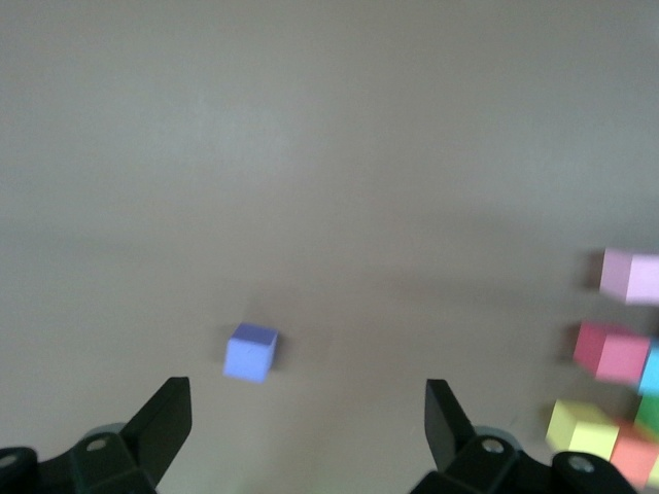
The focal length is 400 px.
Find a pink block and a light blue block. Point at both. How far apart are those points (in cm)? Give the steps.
Pink block: pixel (610, 350), depth ≈ 54.6 cm
Light blue block: pixel (250, 347), depth ≈ 57.9 cm
Difference in the image plane ≈ 50.2 cm
Depth difference = 57.9 − 54.6 = 3.3 cm
Total distance = √(difference in the image plane² + depth difference²) = √(50.2² + 3.3²) = 50.3 cm
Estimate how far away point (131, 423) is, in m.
0.117
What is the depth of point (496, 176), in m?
0.567
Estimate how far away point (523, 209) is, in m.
0.574
